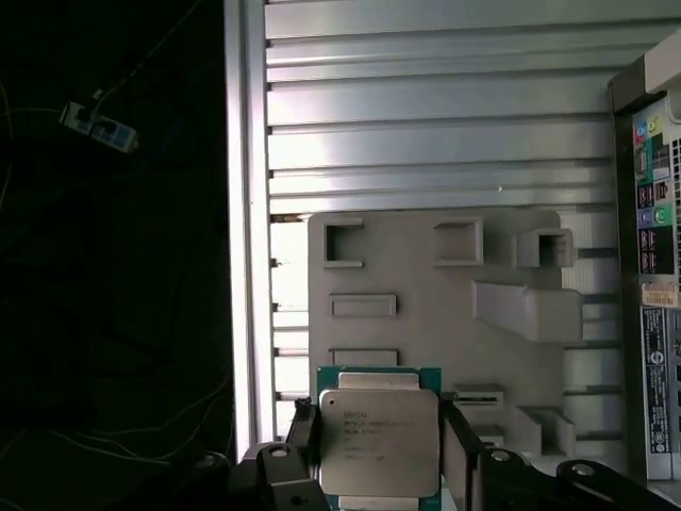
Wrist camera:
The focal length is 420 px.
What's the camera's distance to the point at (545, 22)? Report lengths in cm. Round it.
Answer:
36 cm
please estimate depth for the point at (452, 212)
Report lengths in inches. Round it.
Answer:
15 in
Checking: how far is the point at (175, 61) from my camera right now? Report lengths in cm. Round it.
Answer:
121 cm
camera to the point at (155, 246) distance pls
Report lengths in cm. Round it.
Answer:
121 cm
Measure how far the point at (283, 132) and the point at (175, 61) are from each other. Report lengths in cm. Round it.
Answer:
104 cm
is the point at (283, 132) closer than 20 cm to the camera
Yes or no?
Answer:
no
